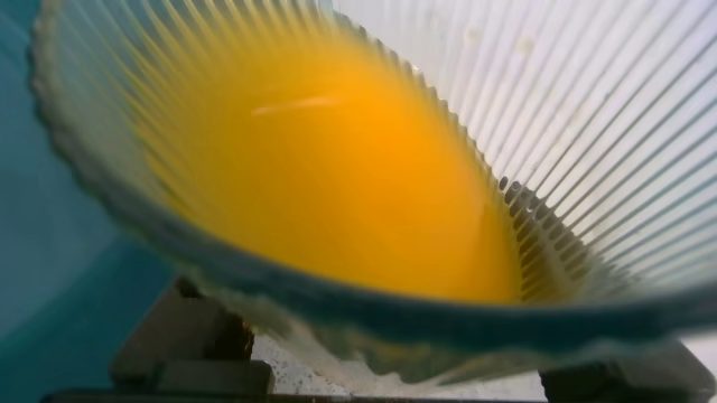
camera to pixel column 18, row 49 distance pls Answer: Depth: 15.7 centimetres.
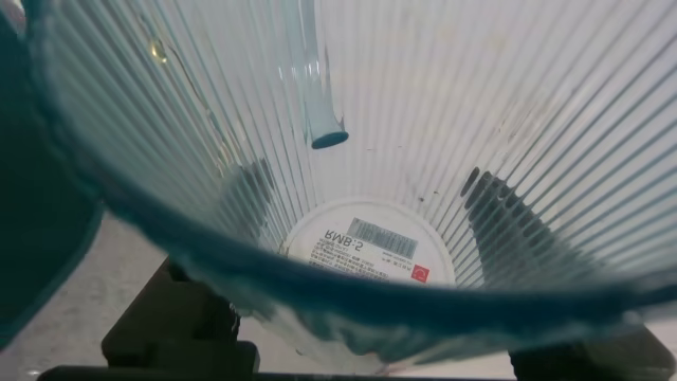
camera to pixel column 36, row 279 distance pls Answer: Depth: 13.6 centimetres.
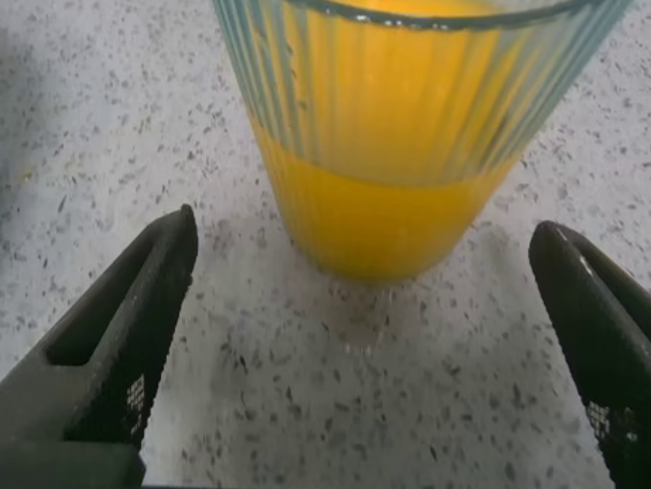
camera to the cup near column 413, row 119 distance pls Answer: Depth: 7.9 centimetres.
